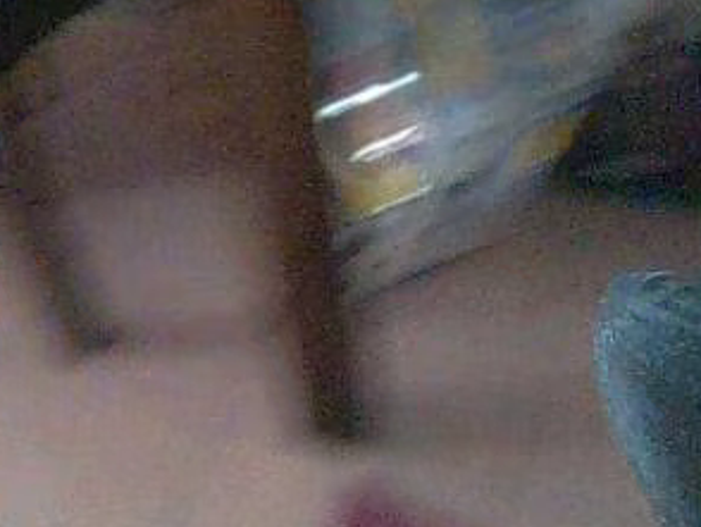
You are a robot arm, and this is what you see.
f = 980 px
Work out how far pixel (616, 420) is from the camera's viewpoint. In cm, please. 10.5
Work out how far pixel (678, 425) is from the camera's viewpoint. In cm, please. 9.1
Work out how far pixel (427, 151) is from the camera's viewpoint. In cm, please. 98.2
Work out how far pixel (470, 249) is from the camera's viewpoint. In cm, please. 105.7
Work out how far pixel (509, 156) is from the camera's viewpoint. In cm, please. 94.5
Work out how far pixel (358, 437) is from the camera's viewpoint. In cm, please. 91.2
